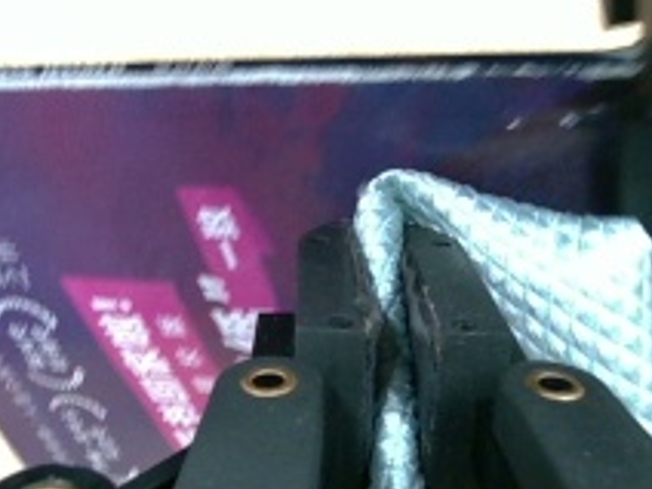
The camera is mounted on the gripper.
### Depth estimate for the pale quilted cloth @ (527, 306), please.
Roughly 3.7 inches.

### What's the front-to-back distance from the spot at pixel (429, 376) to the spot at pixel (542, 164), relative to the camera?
Roughly 1.2 inches.

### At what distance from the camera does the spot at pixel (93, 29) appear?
Roughly 17.5 inches.

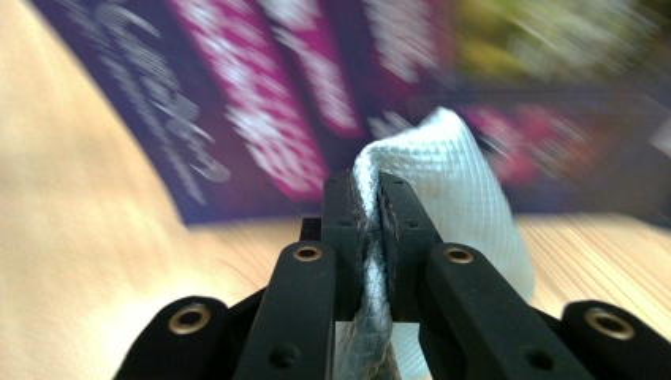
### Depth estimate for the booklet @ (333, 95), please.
Roughly 5.2 inches.

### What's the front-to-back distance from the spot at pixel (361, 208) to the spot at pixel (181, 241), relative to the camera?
Roughly 4.3 inches.

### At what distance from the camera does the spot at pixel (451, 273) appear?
Roughly 2.5 inches.

